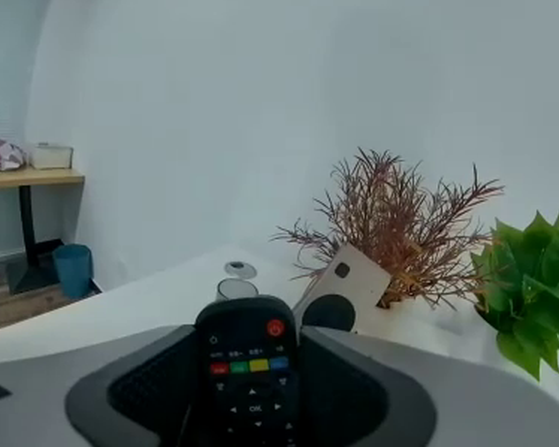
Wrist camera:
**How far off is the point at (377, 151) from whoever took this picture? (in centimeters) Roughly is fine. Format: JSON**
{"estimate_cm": 42}

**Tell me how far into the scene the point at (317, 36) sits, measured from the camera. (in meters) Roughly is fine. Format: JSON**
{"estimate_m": 0.41}

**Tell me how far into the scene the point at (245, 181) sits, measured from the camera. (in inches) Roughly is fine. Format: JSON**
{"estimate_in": 21}

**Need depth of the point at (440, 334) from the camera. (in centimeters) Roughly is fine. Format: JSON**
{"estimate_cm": 37}

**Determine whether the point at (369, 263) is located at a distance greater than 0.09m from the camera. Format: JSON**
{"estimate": true}

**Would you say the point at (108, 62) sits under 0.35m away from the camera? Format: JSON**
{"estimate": false}

